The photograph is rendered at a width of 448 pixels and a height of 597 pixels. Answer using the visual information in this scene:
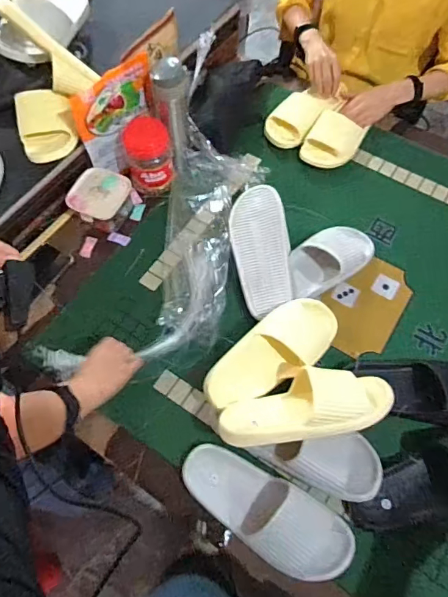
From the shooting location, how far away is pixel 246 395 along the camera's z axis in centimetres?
72.0

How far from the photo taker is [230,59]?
110.8 centimetres

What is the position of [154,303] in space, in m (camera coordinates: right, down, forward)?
(-0.128, 0.008, 0.836)

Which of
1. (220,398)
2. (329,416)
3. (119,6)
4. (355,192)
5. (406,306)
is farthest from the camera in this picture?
(119,6)

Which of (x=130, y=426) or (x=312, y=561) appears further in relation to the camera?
(x=130, y=426)

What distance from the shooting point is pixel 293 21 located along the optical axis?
1.079 meters

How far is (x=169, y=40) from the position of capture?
33.21 inches

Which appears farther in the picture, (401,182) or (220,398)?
(401,182)

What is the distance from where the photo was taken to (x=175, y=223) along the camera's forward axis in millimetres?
900

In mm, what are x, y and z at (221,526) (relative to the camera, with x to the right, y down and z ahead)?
(-3, 339, 672)

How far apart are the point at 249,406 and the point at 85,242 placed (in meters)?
0.453

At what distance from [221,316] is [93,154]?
0.412 m

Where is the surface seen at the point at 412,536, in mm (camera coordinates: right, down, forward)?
(279, 352, 669)

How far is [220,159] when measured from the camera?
3.055 ft

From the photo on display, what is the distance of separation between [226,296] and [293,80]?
2.022 feet

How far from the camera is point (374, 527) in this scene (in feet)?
2.207

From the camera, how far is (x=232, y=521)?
66.1cm

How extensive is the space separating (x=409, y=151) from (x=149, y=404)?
76.1 cm

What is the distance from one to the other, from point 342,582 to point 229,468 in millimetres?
220

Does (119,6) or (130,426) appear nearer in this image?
(130,426)

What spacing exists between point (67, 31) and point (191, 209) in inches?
16.72

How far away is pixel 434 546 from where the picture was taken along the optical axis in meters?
0.663

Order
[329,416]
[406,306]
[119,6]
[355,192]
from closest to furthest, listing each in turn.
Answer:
[329,416] < [406,306] < [355,192] < [119,6]
